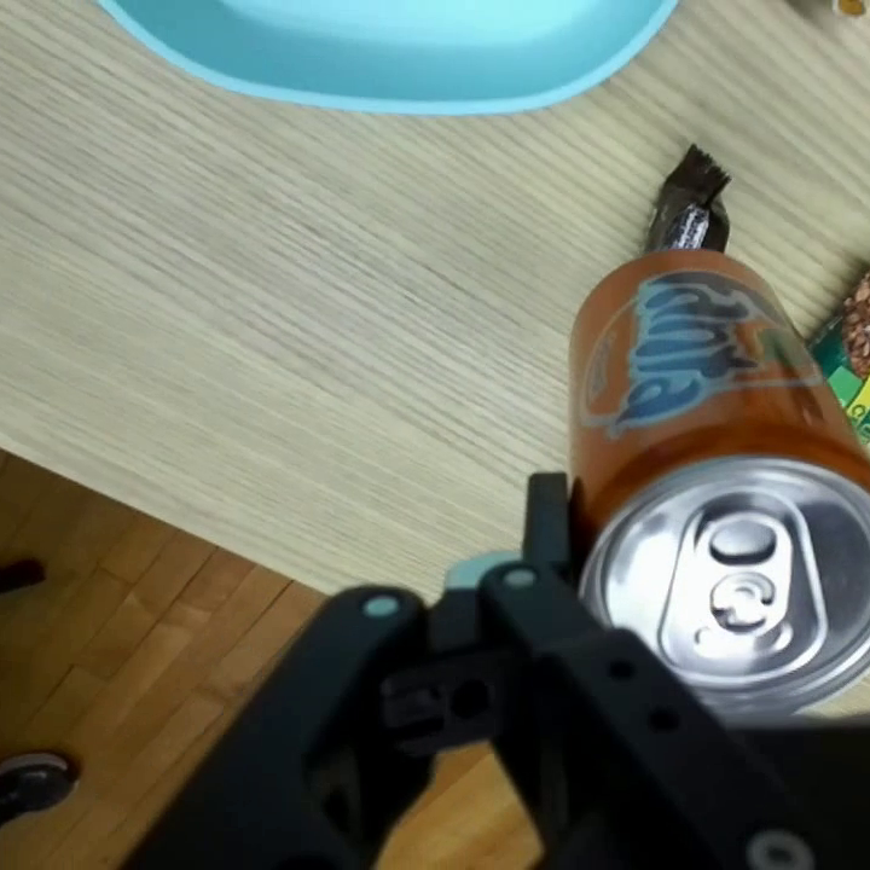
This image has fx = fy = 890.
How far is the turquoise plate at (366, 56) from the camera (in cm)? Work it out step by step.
Physical size ≈ 13.5 cm
Edge pixels: (163, 57), (631, 57)
Size in the image = 631 - 163 = 468 px
Distance = focal length · physical size / size in the image = 890 · 13.5 / 468 = 25.7 cm
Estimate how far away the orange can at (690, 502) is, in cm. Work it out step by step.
Physical size ≈ 5.2 cm
Edge pixels: (583, 567), (842, 411)
Size in the image = √((842 - 583)² + (567 - 411)²) = 302 px
Distance = focal length · physical size / size in the image = 890 · 5.2 / 302 = 15.3 cm
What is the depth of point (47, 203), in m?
0.306
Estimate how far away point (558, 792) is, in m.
0.105
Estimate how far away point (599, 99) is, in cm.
29.4
